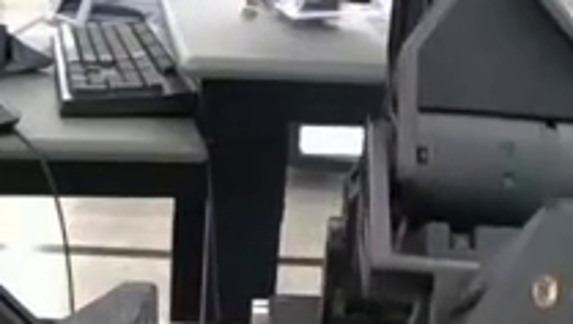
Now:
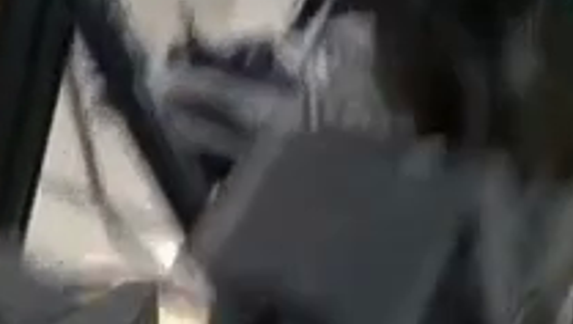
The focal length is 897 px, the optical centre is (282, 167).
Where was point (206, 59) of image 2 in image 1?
out of view
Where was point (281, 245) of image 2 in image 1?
moved
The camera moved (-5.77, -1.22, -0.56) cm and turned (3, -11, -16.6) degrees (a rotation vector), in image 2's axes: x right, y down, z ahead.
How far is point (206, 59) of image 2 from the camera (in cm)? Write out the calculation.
Match in image 1: out of view, so can't triangulate
Estimated depth ~ 107.0 cm
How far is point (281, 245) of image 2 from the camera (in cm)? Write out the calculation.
Match in image 1: it moved, so can't triangulate
Estimated depth ~ 16.6 cm
